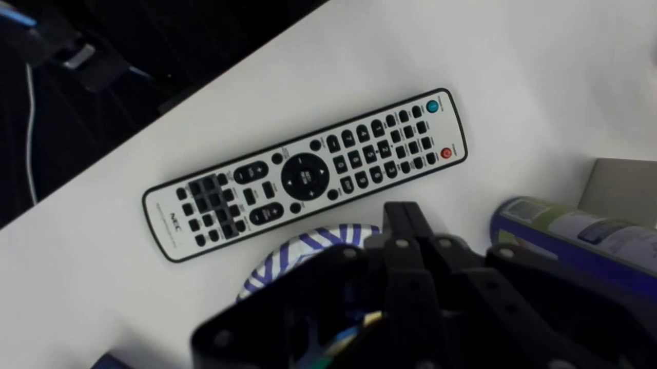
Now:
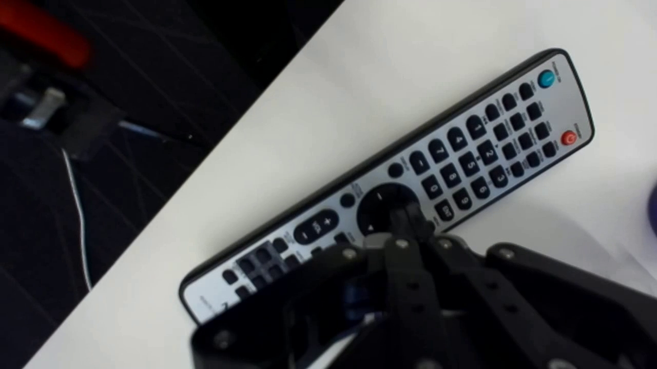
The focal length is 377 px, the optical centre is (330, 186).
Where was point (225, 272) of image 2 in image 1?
[178, 189]
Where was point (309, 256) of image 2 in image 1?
[241, 194]
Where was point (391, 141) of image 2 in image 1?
[322, 123]
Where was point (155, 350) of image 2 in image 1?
[110, 236]
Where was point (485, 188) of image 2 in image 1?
[379, 175]
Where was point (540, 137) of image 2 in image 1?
[425, 147]
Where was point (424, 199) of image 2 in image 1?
[333, 172]
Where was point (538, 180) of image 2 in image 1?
[420, 180]
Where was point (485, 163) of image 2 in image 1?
[382, 156]
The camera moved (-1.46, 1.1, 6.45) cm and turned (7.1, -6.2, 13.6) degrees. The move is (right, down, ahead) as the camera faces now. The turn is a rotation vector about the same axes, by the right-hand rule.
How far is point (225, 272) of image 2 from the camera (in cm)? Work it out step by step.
Same point in image 1: (178, 189)
Lens distortion: small
With the camera's turn undone = (178, 189) rotated by (-7.1, 6.2, -13.6) degrees = (232, 265)
Shift in x = 232 − 225 = 7 px, too small to triangulate
Depth ≈ 17.3 cm
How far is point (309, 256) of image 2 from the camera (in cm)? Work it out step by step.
Same point in image 1: (241, 194)
Lens distortion: small
With the camera's turn undone = (241, 194) rotated by (-7.1, 6.2, -13.6) degrees = (292, 256)
Shift in x = 292 − 309 = -17 px
Pixels from centre = 292 − 330 = -38 px
Depth = (focal length × move right − pixels from centre × move ahead) ÷ shift = (377 × (-1.46) − (-38) × 6.45) ÷ (-17) = (-550.42 − (-245.1)) ÷ (-17) = -305.32 ÷ (-17) = 18.0 cm
